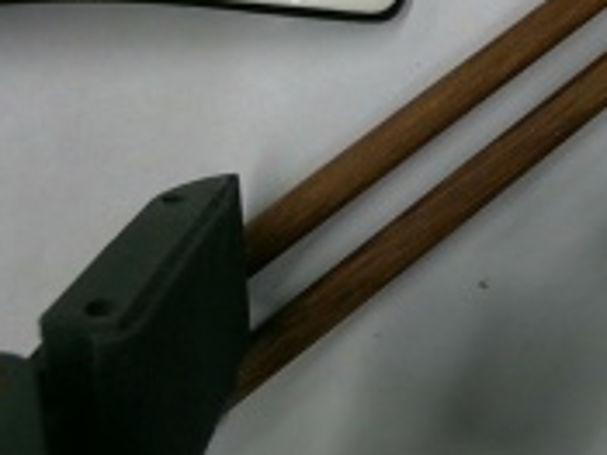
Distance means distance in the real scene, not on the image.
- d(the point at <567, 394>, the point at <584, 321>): 11 mm.
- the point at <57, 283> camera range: 118 mm.
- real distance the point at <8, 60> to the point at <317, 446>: 72 mm.
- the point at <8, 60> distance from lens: 115 mm.
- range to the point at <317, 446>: 116 mm.
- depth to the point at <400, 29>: 106 mm.
